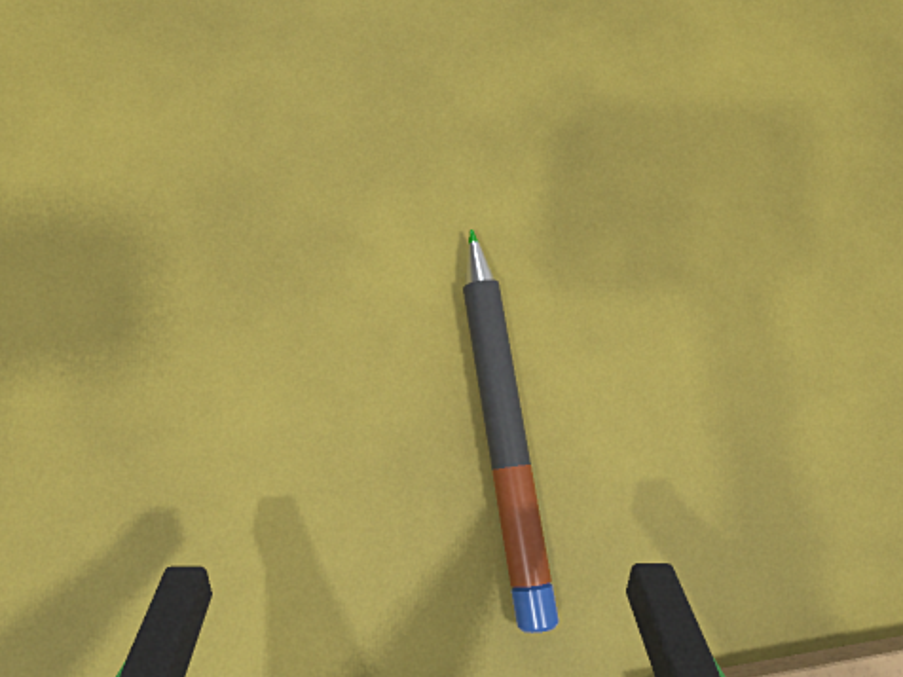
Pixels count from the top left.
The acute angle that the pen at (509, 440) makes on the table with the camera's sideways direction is 81 degrees.
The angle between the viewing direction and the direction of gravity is 17 degrees.
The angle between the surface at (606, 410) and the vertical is 90 degrees.
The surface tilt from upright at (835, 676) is 90 degrees.
